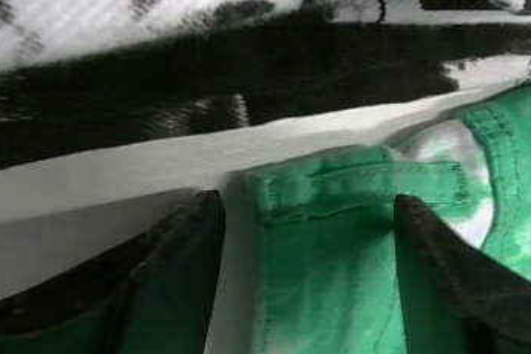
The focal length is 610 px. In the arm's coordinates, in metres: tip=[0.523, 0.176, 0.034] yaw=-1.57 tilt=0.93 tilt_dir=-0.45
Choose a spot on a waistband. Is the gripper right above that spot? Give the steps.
Waistband: pixel (323, 305)
Where the gripper would land: (302, 207)
Gap right in the image: about 0.006 m
Gap up in the image: about -0.025 m
Image right, in the arm's axes = (cos(yaw), sin(yaw)) = (cos(-1.57), sin(-1.57)) = (0.001, -1.000)
Image up, in the arm's axes = (-sin(yaw), cos(yaw)) = (1.000, 0.001)
Move = gap right * image right + gap up * image up = 0.006 * (0.001, -1.000) + (-0.025) * (1.000, 0.001) = (-0.025, -0.006) m
Goal = tip + move = (0.523, 0.176) + (-0.025, -0.006) = (0.498, 0.170) m
Distance to move = sqrt((-0.025)^2 + (-0.006)^2) = 0.026 m
Lined up (within 0.02 m)? 0.026 >= 0.02, so no
